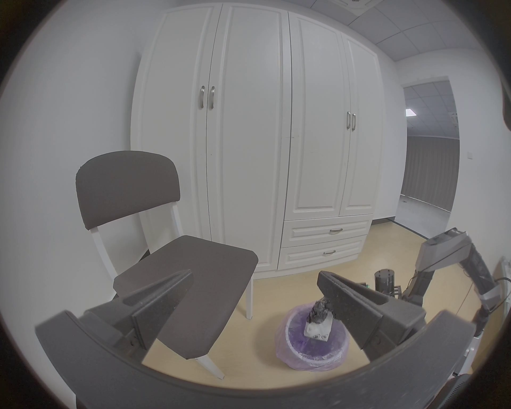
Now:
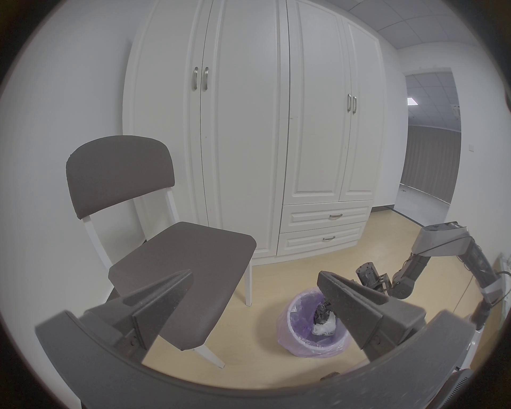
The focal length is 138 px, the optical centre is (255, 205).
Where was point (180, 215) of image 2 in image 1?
[184, 228]
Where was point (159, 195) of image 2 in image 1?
[164, 208]
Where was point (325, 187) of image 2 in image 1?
[325, 203]
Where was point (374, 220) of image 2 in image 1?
[374, 232]
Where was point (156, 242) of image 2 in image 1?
[161, 255]
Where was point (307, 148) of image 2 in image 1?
[308, 166]
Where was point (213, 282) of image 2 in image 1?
[217, 295]
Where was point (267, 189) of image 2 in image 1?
[269, 205]
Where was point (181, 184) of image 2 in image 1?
[186, 199]
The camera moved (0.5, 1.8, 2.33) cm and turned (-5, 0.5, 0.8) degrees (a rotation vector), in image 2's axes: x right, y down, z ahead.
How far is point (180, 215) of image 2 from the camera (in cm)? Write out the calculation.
Match in image 1: (184, 228)
Lens distortion: too large to triangulate
Depth by eye ~ 66.1 cm
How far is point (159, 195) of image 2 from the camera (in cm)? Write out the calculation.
Match in image 1: (164, 208)
Lens distortion: too large to triangulate
Depth by eye ~ 58.9 cm
